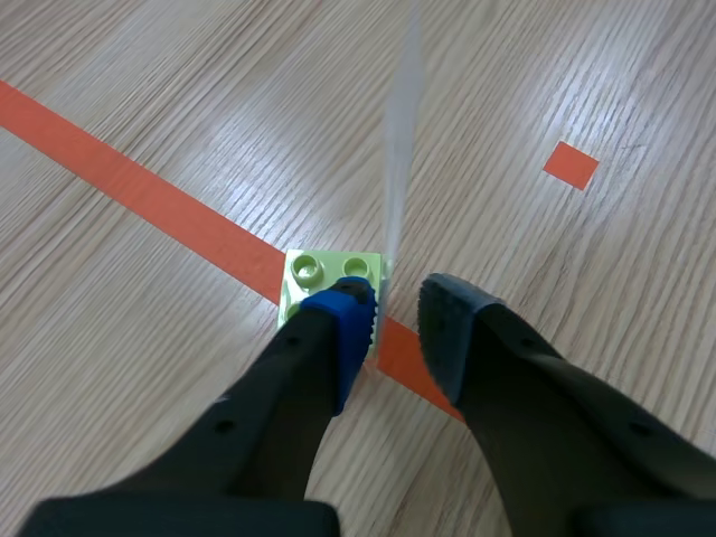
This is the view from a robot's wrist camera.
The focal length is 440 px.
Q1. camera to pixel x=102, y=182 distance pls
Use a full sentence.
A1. From the viewpoint of this photo, pixel x=102, y=182 is 8.0 in away.

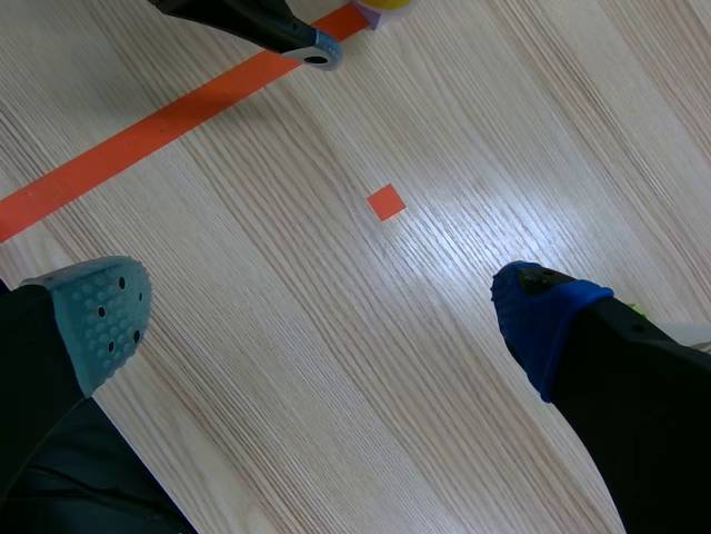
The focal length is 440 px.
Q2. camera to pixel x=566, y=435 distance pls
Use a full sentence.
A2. From the viewpoint of this photo, pixel x=566, y=435 is 12.0 in away.

